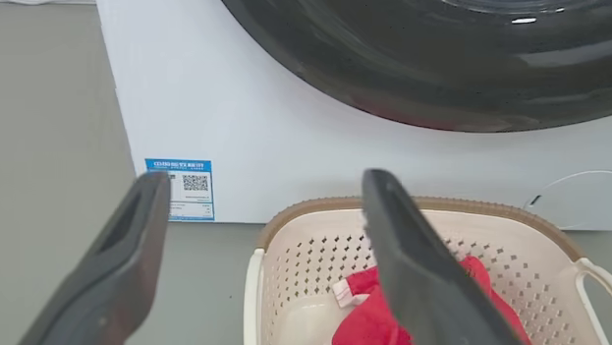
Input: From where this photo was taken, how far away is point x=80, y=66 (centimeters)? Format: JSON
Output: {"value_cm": 82.8}
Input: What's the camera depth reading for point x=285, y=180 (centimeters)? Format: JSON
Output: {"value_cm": 53.0}
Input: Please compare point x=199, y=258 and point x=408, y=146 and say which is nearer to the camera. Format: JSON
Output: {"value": "point x=408, y=146"}
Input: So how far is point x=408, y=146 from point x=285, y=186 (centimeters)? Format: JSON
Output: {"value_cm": 14.0}
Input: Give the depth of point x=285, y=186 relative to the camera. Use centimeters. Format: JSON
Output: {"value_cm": 53.8}
